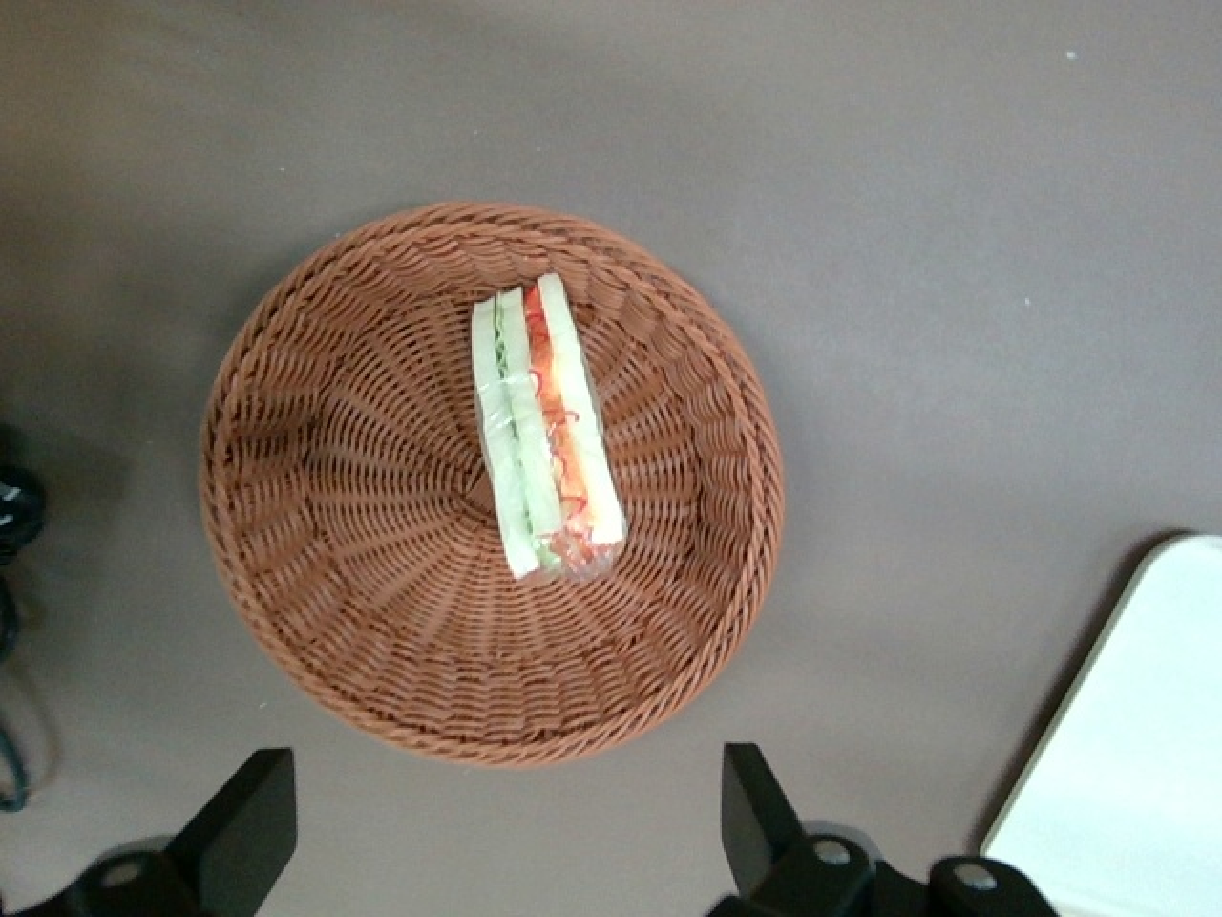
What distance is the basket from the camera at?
0.403m
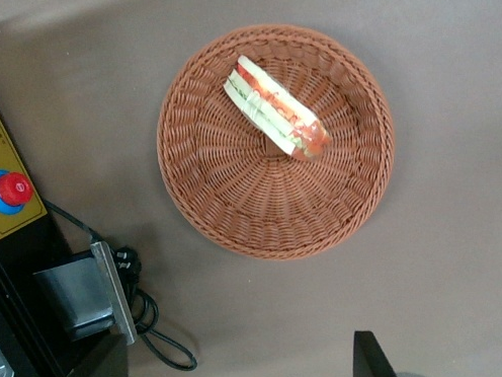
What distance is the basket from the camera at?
0.553m
